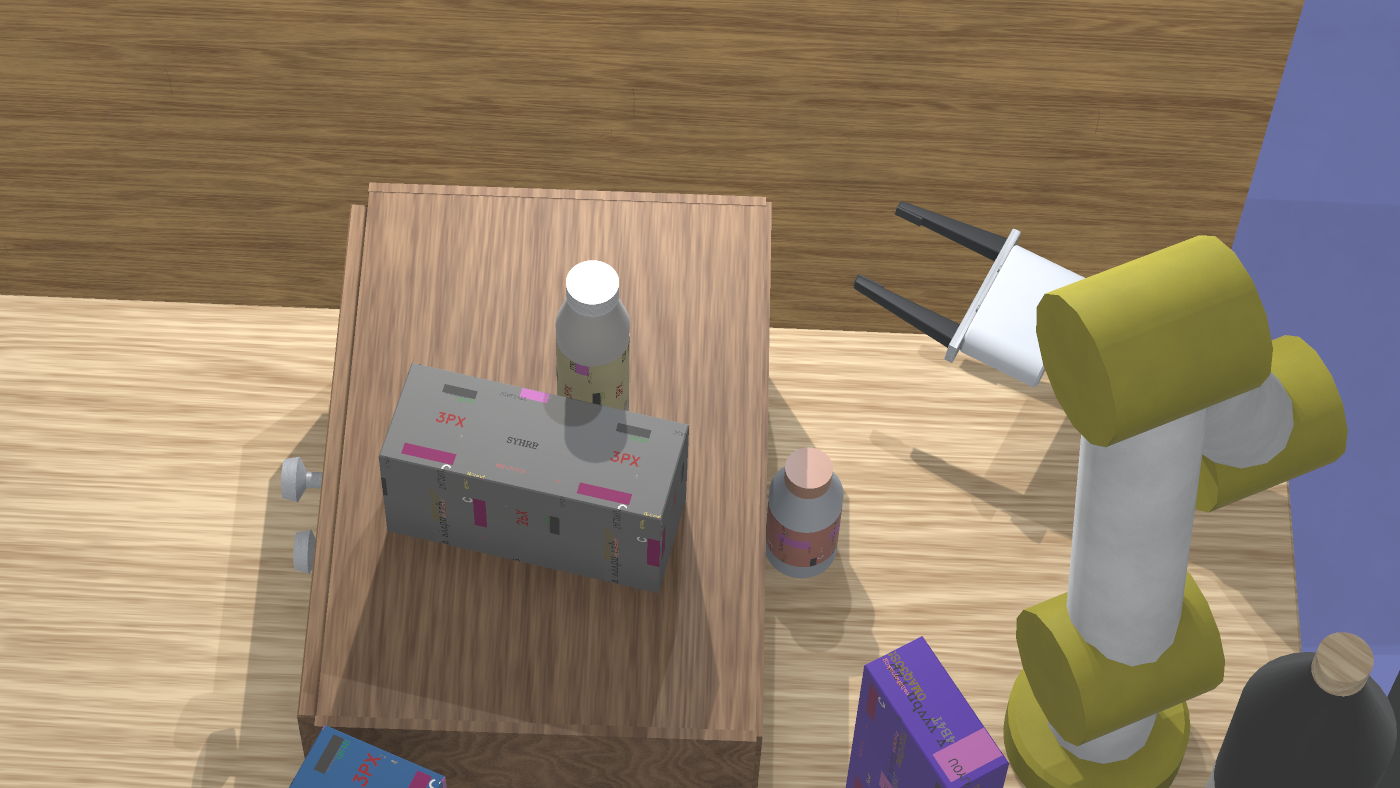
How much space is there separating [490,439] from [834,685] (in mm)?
343

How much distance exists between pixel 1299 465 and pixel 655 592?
1.440ft

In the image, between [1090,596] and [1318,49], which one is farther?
[1318,49]

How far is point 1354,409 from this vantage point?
3122mm

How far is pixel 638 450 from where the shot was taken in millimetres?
1768

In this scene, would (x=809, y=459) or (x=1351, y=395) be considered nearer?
(x=809, y=459)

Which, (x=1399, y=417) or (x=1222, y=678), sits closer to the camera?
(x=1222, y=678)

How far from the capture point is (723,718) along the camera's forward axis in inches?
69.90

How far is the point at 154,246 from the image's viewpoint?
2.45 meters

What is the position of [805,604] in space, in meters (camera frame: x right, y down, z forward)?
(0.068, 0.135, 2.026)

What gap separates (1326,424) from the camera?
1.97 m

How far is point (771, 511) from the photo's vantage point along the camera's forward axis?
1.99m

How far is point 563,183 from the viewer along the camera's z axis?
2365 mm

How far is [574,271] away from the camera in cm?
177.2

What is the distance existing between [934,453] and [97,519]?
55.1 cm

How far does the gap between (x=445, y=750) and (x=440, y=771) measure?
0.093 feet

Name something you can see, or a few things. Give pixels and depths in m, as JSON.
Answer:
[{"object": "box", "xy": [534, 477], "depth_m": 1.757}]

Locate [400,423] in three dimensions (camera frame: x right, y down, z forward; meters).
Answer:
(-0.169, 0.017, 1.773)
